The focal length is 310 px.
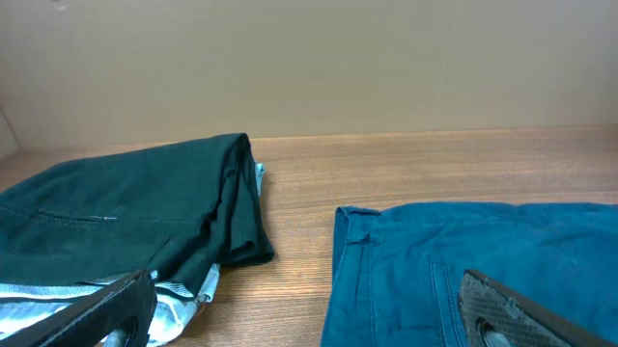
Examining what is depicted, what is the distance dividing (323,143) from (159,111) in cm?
31.8

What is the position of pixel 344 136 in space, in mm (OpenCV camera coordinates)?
(68, -75, 616)

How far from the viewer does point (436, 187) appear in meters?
0.451

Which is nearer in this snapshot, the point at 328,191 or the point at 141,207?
the point at 141,207

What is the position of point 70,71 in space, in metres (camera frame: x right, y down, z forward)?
(-0.428, -0.184, 0.553)

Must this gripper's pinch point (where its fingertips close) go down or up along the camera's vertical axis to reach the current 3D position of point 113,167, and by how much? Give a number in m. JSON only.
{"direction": "up", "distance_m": 0.044}

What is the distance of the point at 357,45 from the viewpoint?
0.540m

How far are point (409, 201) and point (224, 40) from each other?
1.312ft

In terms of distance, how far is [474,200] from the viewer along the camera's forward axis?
1.385 ft

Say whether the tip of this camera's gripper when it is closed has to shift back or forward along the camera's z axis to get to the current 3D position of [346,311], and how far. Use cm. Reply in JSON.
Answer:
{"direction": "forward", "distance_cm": 16.7}

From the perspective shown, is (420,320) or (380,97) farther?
(380,97)

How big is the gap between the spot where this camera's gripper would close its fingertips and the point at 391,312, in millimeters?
193

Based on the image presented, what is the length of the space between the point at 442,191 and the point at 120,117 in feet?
1.939

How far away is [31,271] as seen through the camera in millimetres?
274

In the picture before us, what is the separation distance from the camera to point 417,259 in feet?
0.991

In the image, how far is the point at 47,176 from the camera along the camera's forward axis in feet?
1.291

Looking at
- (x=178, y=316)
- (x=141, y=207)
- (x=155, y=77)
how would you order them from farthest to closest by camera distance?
(x=155, y=77) → (x=141, y=207) → (x=178, y=316)

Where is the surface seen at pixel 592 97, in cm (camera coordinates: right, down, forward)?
(55.3, -15.0, 60.7)

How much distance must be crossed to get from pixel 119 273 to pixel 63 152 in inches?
20.01

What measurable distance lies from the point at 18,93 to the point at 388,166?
683 mm

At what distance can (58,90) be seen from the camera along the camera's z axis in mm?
571

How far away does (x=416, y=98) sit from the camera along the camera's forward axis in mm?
594

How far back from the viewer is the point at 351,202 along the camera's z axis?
16.65 inches

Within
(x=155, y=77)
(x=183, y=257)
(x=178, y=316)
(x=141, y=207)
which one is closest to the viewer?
(x=178, y=316)

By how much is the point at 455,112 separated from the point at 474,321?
1.965 ft

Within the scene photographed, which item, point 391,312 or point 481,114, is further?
point 481,114

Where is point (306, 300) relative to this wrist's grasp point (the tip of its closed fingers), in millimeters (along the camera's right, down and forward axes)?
(-2, 84, 197)
